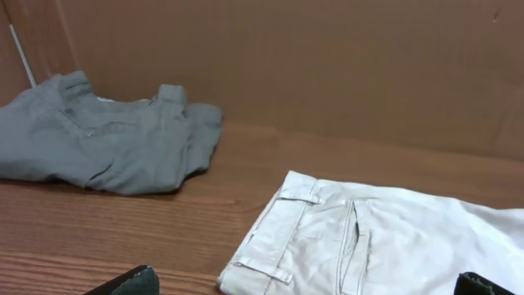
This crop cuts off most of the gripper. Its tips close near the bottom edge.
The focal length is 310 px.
Q: How far past the fingertips, in the pointing direction, is the cream shorts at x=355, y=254 (cm)? Return JSON.
A: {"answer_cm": 17.0}
Q: Would lining up on the cream shorts mean heading right? Return JSON.
A: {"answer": true}
